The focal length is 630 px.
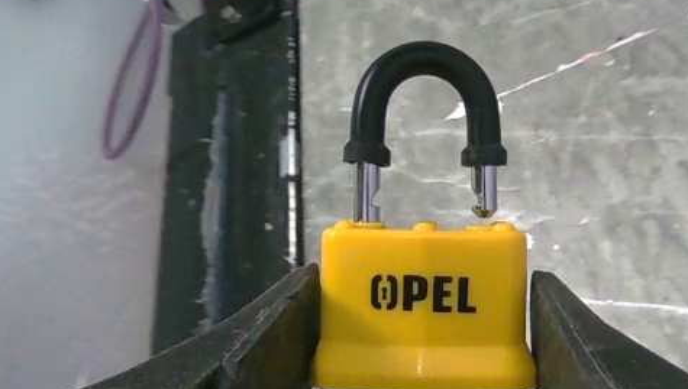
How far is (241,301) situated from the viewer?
0.391 metres

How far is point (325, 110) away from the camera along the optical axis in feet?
1.341

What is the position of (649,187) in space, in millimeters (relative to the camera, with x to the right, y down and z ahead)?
(134, -3, 258)

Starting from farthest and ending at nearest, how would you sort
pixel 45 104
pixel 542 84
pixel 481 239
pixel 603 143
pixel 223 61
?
pixel 45 104 > pixel 223 61 > pixel 542 84 > pixel 603 143 > pixel 481 239

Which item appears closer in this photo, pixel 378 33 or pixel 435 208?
pixel 435 208

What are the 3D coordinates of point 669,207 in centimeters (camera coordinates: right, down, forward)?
(13.9, 0.5, 24.9)

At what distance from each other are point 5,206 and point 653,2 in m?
0.579

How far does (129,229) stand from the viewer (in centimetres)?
48.7

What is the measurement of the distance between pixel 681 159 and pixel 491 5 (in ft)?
0.492

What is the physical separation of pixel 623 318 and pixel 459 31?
19.3cm

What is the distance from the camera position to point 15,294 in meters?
0.557

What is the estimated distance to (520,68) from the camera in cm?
32.4

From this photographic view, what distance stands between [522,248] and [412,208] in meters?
0.209

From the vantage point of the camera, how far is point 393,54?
14.1 centimetres

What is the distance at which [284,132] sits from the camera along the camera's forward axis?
425mm

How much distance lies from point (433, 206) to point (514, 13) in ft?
0.385

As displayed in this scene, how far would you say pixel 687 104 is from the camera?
0.260 metres

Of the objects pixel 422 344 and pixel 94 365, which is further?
pixel 94 365

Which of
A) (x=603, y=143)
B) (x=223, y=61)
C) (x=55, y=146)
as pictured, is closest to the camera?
(x=603, y=143)

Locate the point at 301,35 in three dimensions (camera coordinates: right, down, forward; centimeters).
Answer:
(-2.7, -11.1, 45.3)

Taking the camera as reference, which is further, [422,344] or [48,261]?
[48,261]

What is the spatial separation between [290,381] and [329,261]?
2.6 cm

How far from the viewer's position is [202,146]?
46.7 cm
